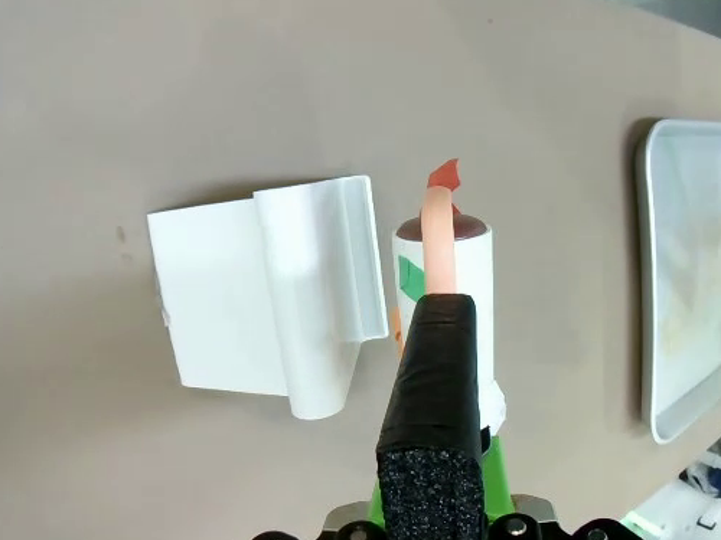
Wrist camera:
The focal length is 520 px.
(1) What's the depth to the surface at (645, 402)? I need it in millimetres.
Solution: 496
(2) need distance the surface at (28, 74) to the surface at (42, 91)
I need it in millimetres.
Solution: 15
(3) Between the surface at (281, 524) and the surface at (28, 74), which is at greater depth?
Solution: surface at (281, 524)
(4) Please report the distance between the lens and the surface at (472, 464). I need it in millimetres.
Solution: 87
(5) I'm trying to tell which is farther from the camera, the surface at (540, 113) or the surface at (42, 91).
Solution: surface at (540, 113)
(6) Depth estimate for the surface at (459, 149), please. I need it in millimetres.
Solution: 371
